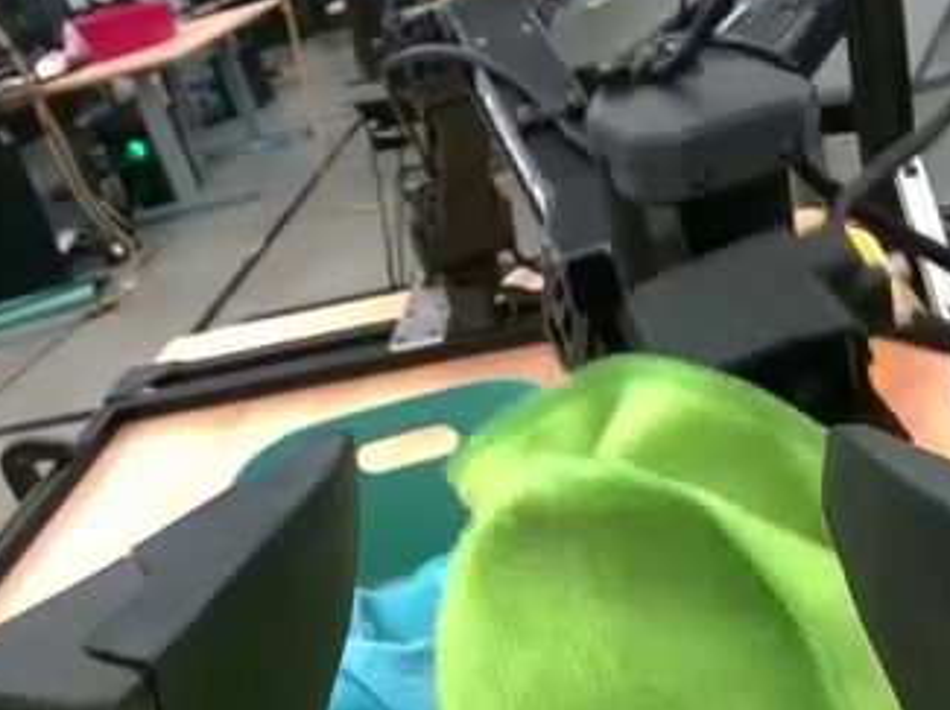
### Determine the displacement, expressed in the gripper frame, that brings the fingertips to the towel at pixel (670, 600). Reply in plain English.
It's 0.022 m right, 0.057 m down and 0.055 m forward.

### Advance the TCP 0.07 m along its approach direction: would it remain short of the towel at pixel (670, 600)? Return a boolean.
false

